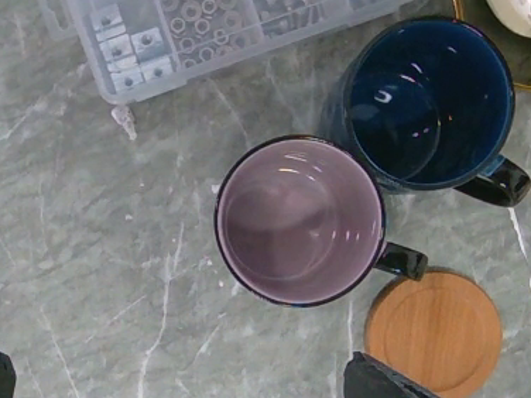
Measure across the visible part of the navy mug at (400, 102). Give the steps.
True size ≈ 9.5 cm
Edges: (332, 94), (511, 116)
Size in the image = √((511 - 332)² + (116 - 94)²) = 180 px
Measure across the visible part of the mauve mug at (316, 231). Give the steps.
True size ≈ 8.8 cm
Edges: (292, 136), (334, 299)
Size in the image = √((334 - 292)² + (299 - 136)²) = 168 px
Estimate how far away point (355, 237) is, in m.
0.35
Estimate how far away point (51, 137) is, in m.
0.40
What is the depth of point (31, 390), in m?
0.41
